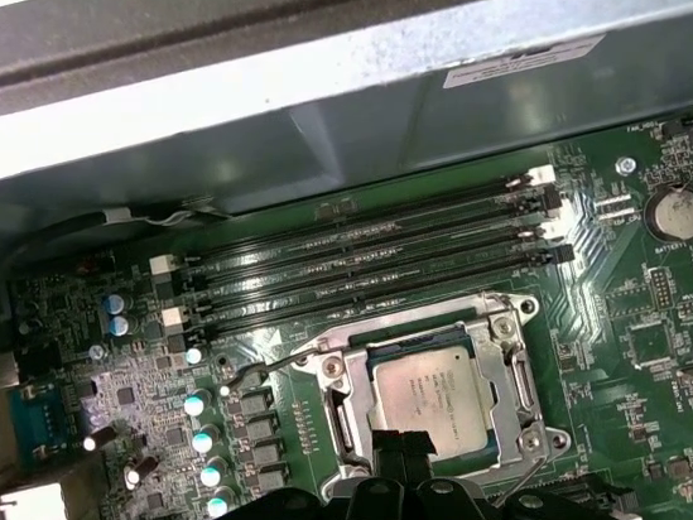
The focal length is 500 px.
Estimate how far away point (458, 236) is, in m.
0.201
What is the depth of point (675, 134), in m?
0.202
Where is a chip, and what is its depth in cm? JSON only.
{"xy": [126, 396], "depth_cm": 20.5}
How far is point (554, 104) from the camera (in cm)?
14.6
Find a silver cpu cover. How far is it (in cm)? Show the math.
Pixel: (455, 381)
Edges: (328, 423), (533, 377)
Span in pixels = sqrt((533 - 328)^2 + (423 - 377)^2) = 210 px
Real span ≈ 8.2 cm
Distance = focal length * real span / span in pixels = 500 * 8.2 / 210 = 19.5 cm
